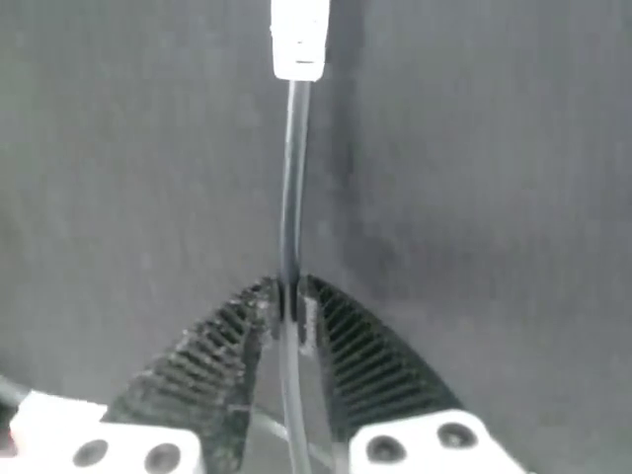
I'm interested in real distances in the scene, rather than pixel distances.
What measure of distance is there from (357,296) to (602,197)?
78 millimetres

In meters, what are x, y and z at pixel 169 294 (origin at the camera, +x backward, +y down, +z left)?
(-0.170, 0.024, 0.053)

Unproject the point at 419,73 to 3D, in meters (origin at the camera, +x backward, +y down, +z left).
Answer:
(-0.105, -0.037, -0.025)

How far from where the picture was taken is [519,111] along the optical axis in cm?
10.7

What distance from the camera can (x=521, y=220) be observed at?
126 millimetres

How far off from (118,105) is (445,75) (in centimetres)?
8.6

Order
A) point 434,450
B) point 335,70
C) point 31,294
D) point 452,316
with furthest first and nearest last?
1. point 31,294
2. point 452,316
3. point 335,70
4. point 434,450

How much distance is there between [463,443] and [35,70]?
0.134 meters

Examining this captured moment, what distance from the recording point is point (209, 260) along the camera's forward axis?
155mm

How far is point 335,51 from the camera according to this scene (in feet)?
0.342

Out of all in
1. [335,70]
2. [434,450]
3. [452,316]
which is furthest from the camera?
[452,316]

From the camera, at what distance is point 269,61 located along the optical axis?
0.356 feet

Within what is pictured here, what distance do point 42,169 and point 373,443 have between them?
0.127 metres

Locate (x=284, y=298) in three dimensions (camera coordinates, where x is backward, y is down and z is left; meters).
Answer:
(-0.132, 0.020, 0.007)

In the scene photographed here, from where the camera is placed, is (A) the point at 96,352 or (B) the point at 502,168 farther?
(A) the point at 96,352

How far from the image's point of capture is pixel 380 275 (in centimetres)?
14.7

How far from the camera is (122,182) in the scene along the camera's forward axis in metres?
0.139

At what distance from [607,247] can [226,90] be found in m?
0.113

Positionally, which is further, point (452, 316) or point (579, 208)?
point (452, 316)

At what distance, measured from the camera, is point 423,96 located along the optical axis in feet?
0.355

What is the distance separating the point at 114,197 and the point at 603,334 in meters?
0.166

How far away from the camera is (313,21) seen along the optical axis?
0.323 feet

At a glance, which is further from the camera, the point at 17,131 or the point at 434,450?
the point at 17,131
